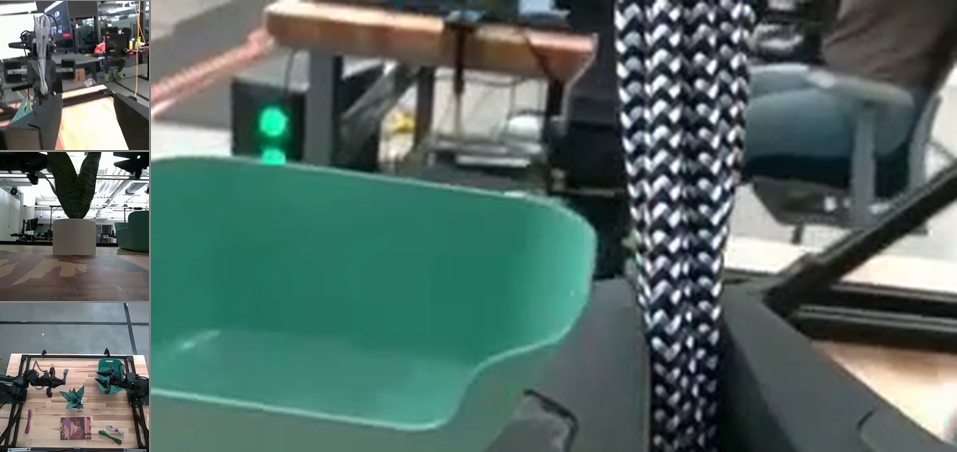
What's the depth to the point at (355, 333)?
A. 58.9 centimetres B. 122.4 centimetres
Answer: A. 58.9 centimetres
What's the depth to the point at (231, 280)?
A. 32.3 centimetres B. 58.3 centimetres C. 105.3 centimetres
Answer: B. 58.3 centimetres
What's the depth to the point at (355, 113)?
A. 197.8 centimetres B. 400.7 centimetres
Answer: A. 197.8 centimetres
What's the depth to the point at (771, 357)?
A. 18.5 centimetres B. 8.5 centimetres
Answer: B. 8.5 centimetres
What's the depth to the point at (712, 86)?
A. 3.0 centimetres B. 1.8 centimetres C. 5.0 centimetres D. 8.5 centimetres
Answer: D. 8.5 centimetres
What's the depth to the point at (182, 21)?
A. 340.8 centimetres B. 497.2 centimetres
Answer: B. 497.2 centimetres
